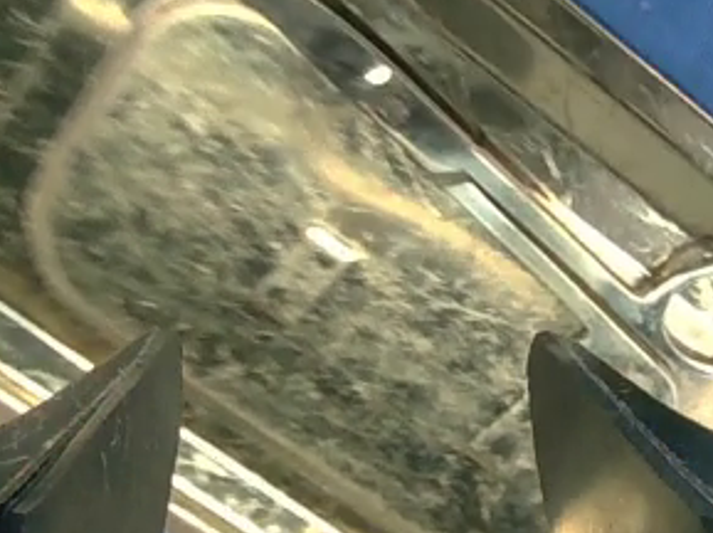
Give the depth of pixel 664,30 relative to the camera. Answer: Approx. 6.3 in
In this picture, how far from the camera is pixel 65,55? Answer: Approx. 7.5 in
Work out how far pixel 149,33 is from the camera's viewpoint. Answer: Approx. 7.2 in
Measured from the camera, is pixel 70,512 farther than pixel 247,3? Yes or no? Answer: No
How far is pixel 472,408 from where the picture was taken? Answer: Approx. 8.5 in
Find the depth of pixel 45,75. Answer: Approx. 7.6 in
